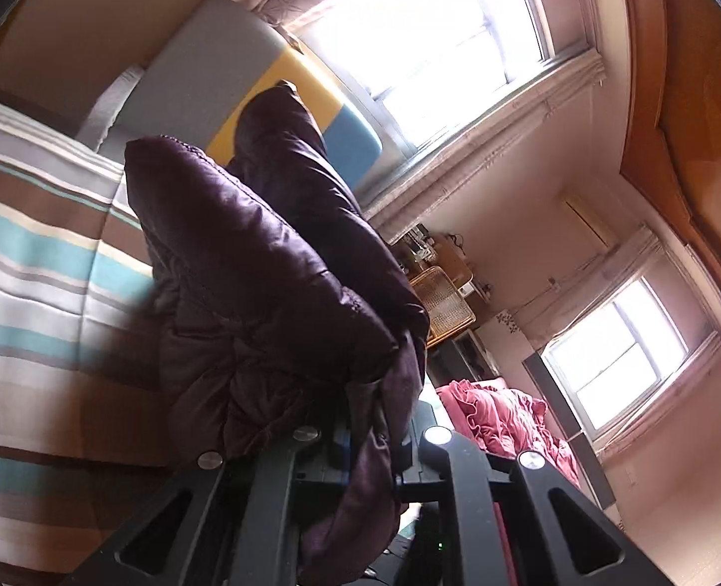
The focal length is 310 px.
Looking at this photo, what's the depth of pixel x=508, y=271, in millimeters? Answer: 2789
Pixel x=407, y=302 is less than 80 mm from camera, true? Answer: Nope
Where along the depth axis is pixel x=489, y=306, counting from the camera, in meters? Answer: 2.827
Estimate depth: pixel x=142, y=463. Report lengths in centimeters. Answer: 14.2
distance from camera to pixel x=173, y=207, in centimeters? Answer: 7.9
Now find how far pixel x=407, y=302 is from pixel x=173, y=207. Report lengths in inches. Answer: 3.3
